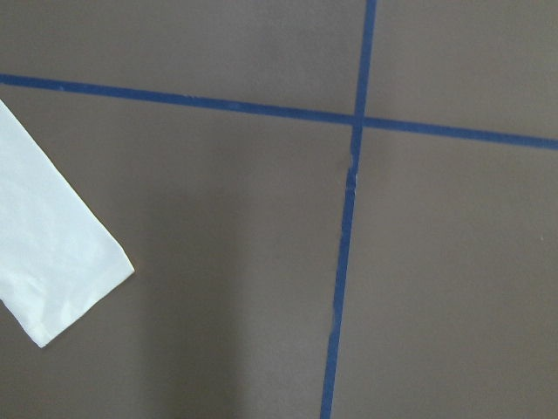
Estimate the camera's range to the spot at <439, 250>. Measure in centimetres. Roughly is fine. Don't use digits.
thirty-nine centimetres

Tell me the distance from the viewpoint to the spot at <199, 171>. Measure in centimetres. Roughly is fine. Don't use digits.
thirty-nine centimetres

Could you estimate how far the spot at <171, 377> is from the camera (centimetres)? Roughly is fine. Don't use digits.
thirty-eight centimetres

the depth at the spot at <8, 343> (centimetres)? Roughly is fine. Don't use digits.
thirty-eight centimetres

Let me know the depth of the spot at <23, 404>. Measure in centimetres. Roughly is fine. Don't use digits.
thirty-eight centimetres

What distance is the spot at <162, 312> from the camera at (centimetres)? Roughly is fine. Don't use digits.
thirty-nine centimetres

